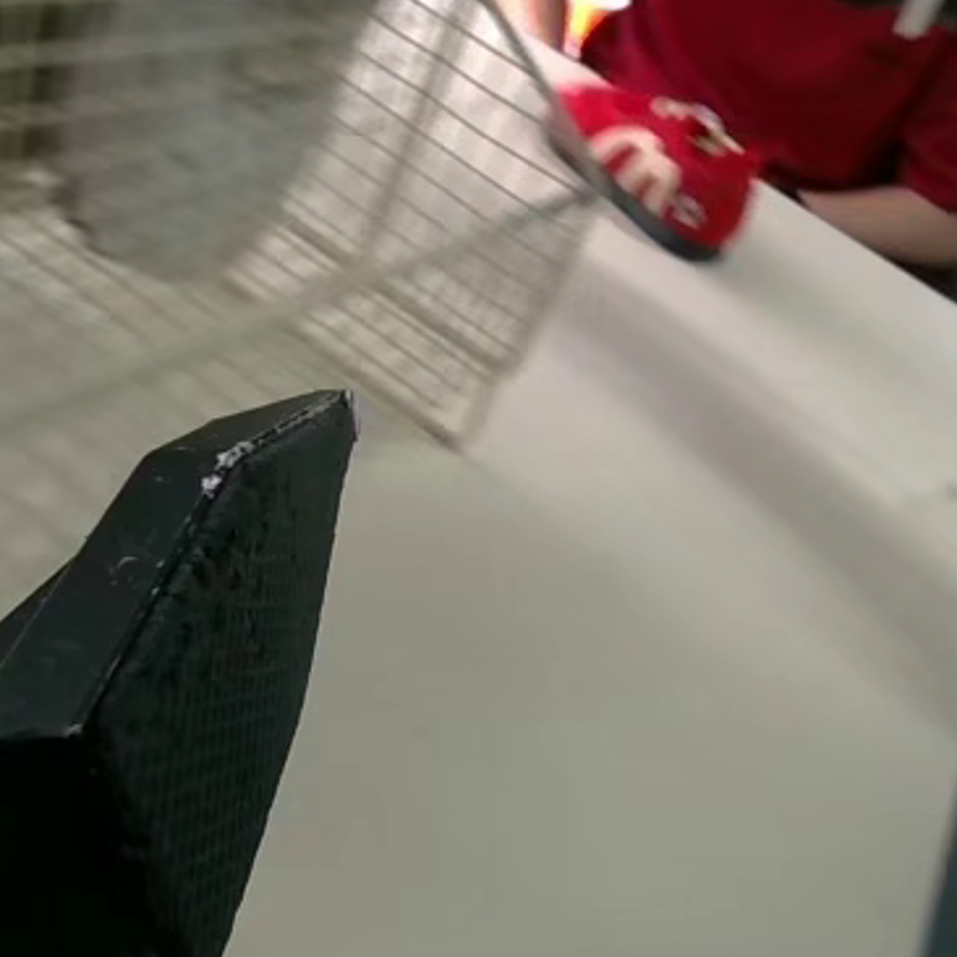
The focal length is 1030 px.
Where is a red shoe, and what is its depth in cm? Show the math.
Location: (660, 160)
Edge pixels: (613, 203), (699, 108)
Span in the image = √((699 − 613)² + (203 − 108)²) = 128 px
Actual span ≈ 7.7 cm
Depth = focal length × actual span / span in the image = 1030 × 7.7 / 128 = 62.0 cm
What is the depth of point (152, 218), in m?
0.250
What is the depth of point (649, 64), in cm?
101.5
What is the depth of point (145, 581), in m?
0.064
